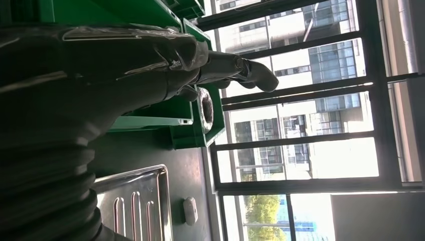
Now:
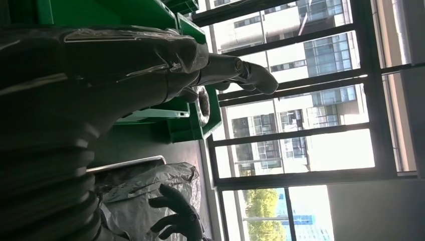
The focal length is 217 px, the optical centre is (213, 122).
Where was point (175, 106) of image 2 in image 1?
[178, 113]
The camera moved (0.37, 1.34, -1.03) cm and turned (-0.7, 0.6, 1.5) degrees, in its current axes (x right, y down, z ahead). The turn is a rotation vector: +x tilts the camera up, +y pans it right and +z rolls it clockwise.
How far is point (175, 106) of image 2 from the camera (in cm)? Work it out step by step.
In image 1: (178, 113)
Lens distortion: small
Corrected for the turn = (178, 113) rotated by (0.7, -0.6, -1.5) degrees = (175, 111)
Shift in y = 111 - 106 = 5 px, too small to triangulate
Estimated depth: about 62.0 cm
